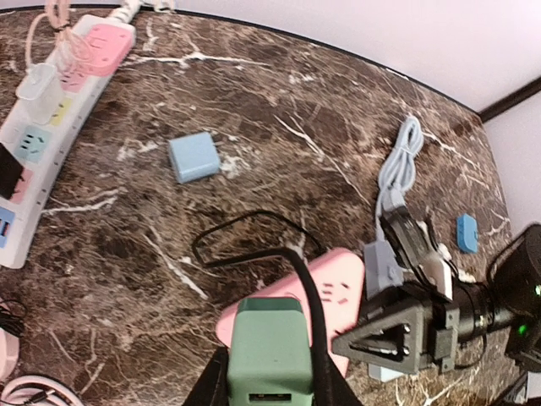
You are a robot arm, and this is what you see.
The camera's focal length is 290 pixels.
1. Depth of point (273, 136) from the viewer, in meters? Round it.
0.35 metres.
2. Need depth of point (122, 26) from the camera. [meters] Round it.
0.28 metres.
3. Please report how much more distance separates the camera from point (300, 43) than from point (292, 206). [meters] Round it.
0.09 metres.
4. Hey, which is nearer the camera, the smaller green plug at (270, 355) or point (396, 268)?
The smaller green plug at (270, 355).
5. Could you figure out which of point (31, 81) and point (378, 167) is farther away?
Point (378, 167).
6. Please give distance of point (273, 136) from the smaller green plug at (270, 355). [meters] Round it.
0.30 metres.
